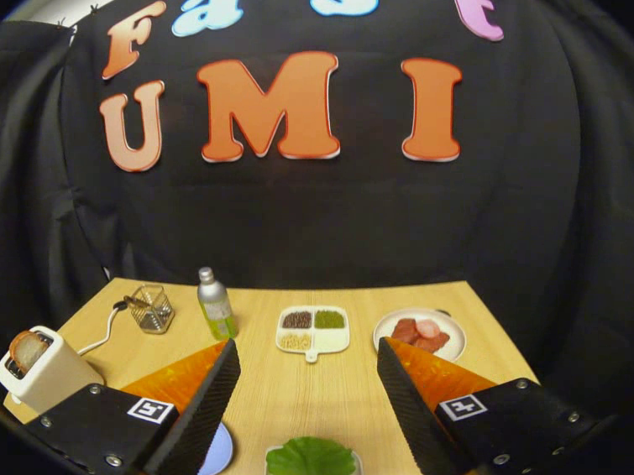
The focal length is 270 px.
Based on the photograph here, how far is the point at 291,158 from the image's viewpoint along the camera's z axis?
2.080 ft

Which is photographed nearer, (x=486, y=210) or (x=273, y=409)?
(x=273, y=409)

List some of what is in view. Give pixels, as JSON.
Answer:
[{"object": "white toaster", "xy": [46, 375]}]

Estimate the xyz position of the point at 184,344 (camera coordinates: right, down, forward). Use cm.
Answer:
(-30.5, 28.8, 54.3)

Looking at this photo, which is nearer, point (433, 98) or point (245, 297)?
point (433, 98)

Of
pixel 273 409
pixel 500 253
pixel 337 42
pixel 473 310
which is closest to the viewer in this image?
pixel 273 409

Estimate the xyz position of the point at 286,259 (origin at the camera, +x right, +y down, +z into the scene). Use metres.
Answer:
(-0.086, 0.073, 0.782)

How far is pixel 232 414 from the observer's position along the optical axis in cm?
36.4

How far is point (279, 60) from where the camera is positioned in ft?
1.701

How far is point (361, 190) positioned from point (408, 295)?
35.3 cm

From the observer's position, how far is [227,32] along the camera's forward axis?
47.8 centimetres

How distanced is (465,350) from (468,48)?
82.7 cm

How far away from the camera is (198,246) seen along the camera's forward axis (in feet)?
2.652

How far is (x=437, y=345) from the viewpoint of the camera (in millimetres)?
501

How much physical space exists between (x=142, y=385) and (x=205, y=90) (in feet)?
2.401

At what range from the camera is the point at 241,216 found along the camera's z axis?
0.734m

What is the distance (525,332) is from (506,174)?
0.770 metres

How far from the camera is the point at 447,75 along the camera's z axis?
492mm
